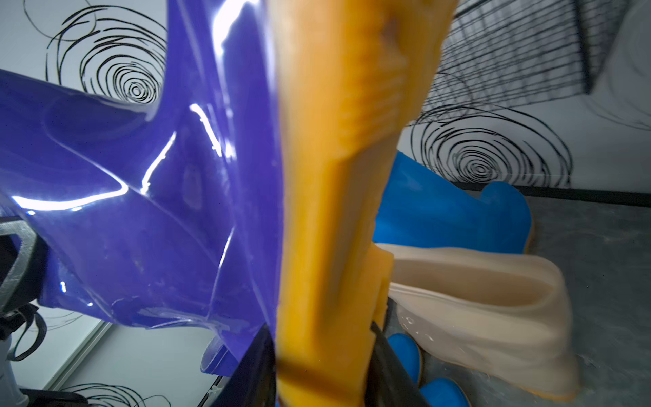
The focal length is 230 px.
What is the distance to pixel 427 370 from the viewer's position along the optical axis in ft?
1.266

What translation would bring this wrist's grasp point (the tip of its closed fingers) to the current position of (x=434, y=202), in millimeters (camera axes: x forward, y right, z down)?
(274, 188, -51)

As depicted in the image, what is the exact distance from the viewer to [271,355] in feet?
0.254

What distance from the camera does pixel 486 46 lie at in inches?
13.62

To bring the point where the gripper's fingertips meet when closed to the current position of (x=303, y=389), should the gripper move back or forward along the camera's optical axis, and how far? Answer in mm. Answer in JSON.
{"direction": "back", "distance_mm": 23}

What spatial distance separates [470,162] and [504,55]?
24.1 cm

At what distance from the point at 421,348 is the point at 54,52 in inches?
38.02

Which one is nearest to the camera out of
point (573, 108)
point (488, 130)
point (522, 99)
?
point (573, 108)

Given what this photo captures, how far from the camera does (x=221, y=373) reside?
13.83 inches

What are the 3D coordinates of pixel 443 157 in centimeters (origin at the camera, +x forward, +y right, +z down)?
(58.1, 32.0, -10.8)

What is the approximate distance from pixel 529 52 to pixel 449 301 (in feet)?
1.167

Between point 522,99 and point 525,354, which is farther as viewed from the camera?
point 522,99

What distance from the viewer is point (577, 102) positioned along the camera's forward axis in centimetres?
32.6

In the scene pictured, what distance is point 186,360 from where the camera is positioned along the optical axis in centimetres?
71.2

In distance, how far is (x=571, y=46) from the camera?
0.945 feet

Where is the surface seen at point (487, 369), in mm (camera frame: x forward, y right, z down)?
(303, 225, 207)

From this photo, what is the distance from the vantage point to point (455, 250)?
0.642 feet

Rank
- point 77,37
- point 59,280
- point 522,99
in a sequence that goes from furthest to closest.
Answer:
point 77,37 → point 522,99 → point 59,280

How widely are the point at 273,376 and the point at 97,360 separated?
2.785ft

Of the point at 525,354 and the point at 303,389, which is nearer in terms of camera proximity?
the point at 303,389

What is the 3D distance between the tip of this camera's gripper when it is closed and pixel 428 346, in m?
0.390

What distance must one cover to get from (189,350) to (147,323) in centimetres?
74.1

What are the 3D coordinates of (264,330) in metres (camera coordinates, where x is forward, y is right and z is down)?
(0.084, -0.020, 0.044)

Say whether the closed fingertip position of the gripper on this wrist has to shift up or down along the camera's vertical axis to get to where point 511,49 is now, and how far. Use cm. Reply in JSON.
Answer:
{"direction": "up", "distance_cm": 25.8}

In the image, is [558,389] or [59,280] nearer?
[59,280]

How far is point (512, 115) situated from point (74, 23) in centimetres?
93.6

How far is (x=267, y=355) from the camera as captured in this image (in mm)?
74
